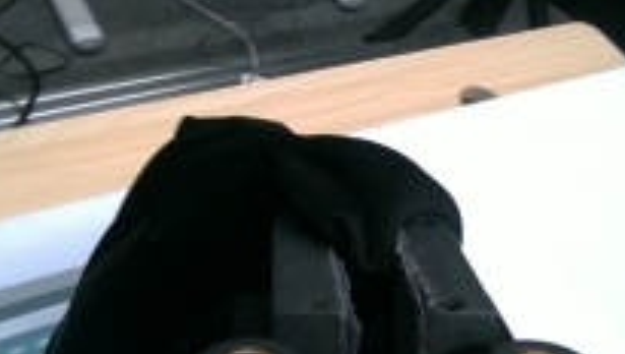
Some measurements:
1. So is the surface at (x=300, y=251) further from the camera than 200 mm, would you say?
No.
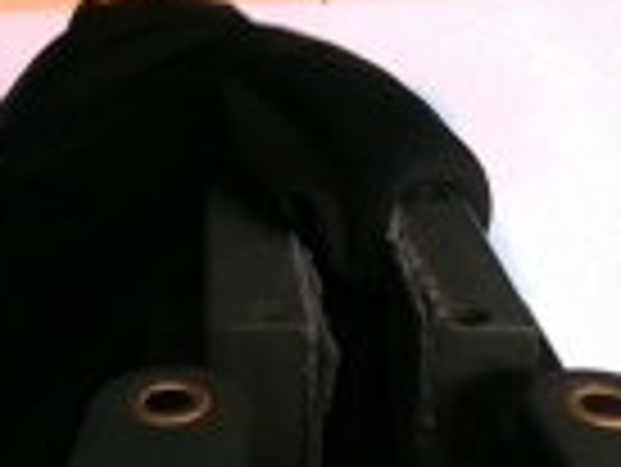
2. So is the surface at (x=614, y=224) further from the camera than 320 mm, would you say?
Yes.
